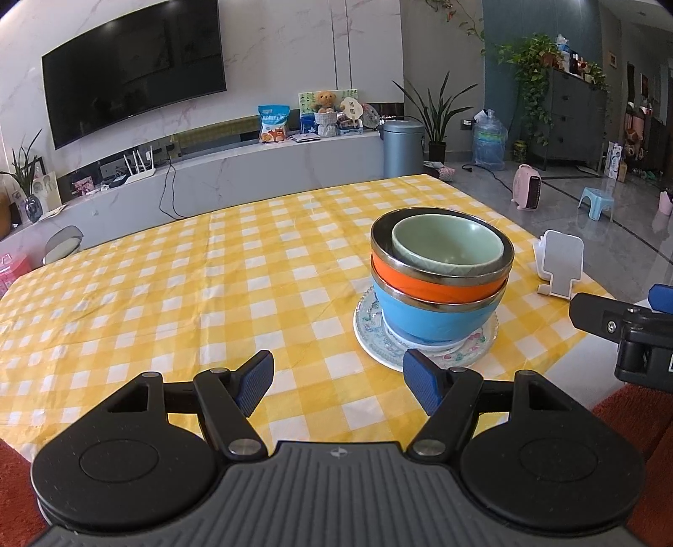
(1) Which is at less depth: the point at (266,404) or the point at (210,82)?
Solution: point at (266,404)
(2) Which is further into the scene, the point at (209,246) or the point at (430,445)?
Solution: point at (209,246)
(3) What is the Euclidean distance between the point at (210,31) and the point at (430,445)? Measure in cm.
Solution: 199.2
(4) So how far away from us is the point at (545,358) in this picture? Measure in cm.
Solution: 26.6
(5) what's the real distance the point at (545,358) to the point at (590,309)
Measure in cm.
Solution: 18.6
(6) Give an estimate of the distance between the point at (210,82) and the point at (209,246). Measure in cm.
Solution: 149.2
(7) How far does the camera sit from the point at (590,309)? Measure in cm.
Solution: 11.7
